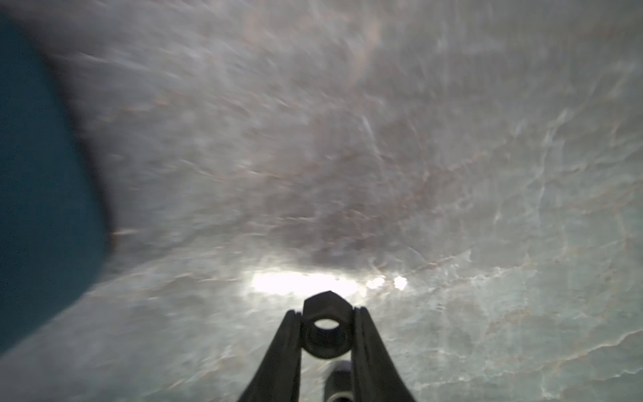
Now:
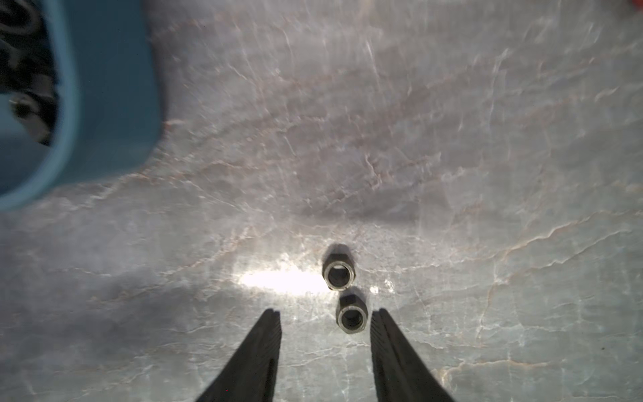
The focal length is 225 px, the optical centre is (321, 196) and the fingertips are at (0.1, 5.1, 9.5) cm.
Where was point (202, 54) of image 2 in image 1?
[147, 148]
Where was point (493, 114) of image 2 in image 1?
[543, 199]
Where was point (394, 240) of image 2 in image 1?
[411, 353]
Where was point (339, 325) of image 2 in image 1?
out of view
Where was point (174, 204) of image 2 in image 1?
[140, 323]
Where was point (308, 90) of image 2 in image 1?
[289, 184]
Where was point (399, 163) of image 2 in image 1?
[415, 266]
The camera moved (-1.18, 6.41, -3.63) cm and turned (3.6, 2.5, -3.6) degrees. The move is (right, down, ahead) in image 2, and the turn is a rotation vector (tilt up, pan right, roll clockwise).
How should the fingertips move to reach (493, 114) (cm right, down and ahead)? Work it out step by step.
Same point in image 1: (543, 199)
Lens distortion: small
Without the rotation = (543, 199) rotated by (-3.6, -2.5, 3.6) degrees = (524, 226)
Disparity in y = 226 - 114 = 112 px
Pixels from centre = 226 - 196 = 30 px
Depth = (focal length · move down - pixels from centre · move ahead) / disparity = (225 · 6.41 - 30 · (-3.63)) / 112 = (1442.25 - (-108.9)) / 112 = 1551.15 / 112 = 13.8 cm
Right of the camera ≈ 10.5 cm
Down from the camera ≈ -4.7 cm
From the fingertips = (right, down, depth) - fingertips = (10.5, -4.7, 13.8) - (0.1, 5.1, 9.5) = (10.4, -9.8, 4.3) cm
Would the fingertips close on that exact spot? no
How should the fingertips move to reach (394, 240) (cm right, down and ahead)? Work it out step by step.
Same point in image 1: (411, 353)
Lens distortion: small
Without the rotation = (411, 353) rotated by (-3.6, -2.5, 3.6) degrees = (393, 378)
Disparity in y = 378 - 240 = 138 px
Pixels from centre = 378 - 196 = 182 px
Depth = (focal length · move down - pixels from centre · move ahead) / disparity = (225 · 6.41 - 182 · (-3.63)) / 138 = (1442.25 - (-660.66)) / 138 = 2102.91 / 138 = 15.2 cm
Right of the camera ≈ 4.9 cm
Down from the camera ≈ 2.8 cm
From the fingertips = (right, down, depth) - fingertips = (4.9, 2.8, 15.2) - (0.1, 5.1, 9.5) = (4.8, -2.3, 5.7) cm
Would the fingertips close on that exact spot? no
